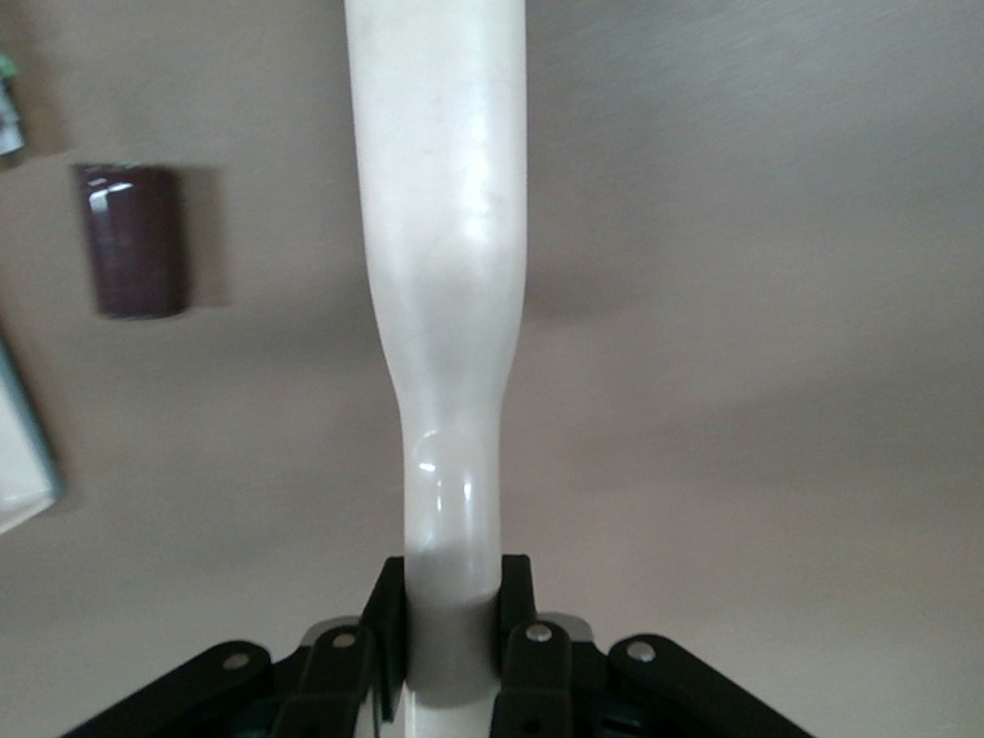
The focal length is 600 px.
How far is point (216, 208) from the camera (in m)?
0.21
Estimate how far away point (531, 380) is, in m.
0.22
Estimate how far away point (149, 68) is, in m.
0.20
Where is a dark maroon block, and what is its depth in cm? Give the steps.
Location: (131, 203)
Endpoints: (125, 165), (138, 317)
Size in pixels = √((138 − 125)² + (317 − 165)²) = 153 px
Actual size ≈ 5.2 cm
Distance = focal length × actual size / size in pixels = 600 × 5.2 / 153 = 20.4 cm
